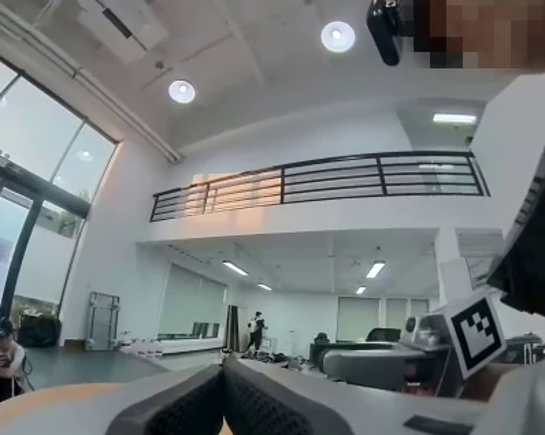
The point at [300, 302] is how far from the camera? 6.81 metres.
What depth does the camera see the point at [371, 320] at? 6.32 metres.
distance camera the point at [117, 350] 2.63 metres.
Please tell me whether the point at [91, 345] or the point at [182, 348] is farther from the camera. The point at [182, 348].
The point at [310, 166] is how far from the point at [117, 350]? 4.81 metres.
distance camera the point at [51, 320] 1.70 metres.
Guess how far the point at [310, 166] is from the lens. 3.44 metres.
